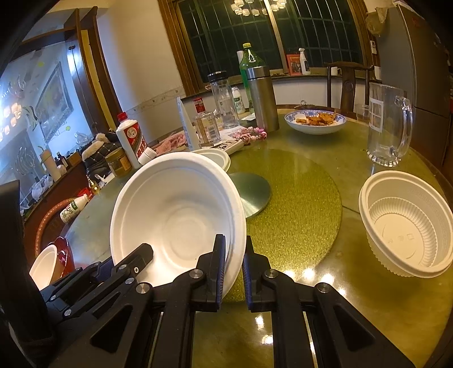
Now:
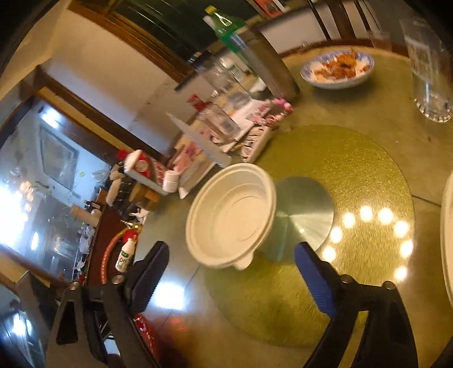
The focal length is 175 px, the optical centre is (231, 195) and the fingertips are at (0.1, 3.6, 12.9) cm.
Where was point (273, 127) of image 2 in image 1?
[246, 143]
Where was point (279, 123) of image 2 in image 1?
[251, 142]
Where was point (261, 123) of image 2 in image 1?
[238, 137]
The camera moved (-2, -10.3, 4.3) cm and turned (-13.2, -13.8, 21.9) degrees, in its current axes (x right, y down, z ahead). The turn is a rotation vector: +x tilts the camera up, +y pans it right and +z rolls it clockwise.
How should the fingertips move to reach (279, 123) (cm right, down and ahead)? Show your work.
Match in image 1: (251, 142)
Lens distortion: too large to triangulate
Depth by eye ~ 30.5 cm
Right of the camera ~ 9.1 cm
Down from the camera ~ -13.7 cm
Offset = (right, down, depth) - fingertips = (9.1, -13.7, 30.5) - (0.1, 3.6, 12.9) = (9.0, -17.3, 17.6) cm
Between the fingers? no
